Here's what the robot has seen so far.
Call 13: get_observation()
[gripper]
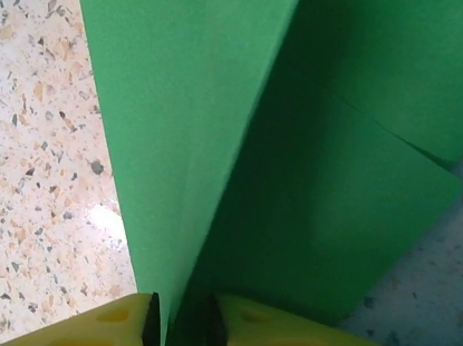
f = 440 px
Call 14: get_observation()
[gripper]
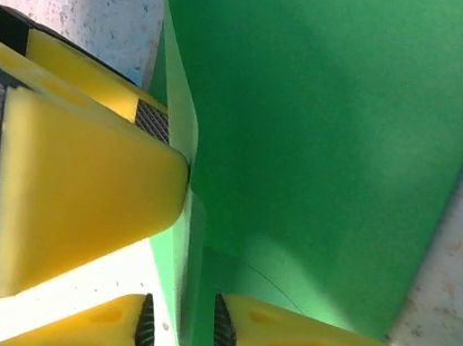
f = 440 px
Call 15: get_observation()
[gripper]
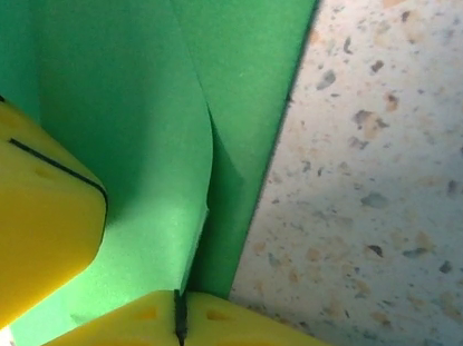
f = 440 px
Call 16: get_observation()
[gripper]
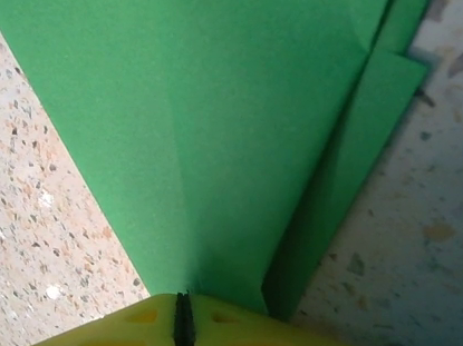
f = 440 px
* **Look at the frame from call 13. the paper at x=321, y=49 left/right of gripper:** Right.
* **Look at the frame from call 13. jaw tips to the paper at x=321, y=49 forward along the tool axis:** 1 cm.
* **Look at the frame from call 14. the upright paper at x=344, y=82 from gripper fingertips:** 6 cm.
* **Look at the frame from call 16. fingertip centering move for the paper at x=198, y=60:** 0 cm to the right, 5 cm up.
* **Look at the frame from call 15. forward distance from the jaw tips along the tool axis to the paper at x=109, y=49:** 2 cm.
